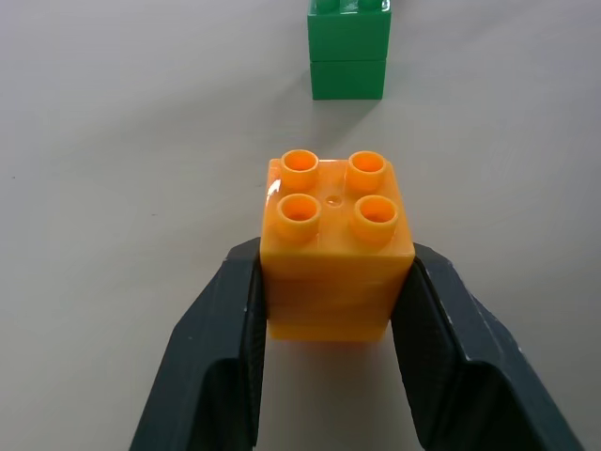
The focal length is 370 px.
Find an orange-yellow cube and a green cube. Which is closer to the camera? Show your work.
Orange-yellow cube: pixel (339, 253), depth ≈ 7.6 cm
Green cube: pixel (334, 79), depth ≈ 17.0 cm
Comparison: 7.6 < 17.0
Answer: orange-yellow cube
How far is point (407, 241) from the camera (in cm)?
7.8
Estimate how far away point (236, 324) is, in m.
0.063
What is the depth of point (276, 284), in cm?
8.3
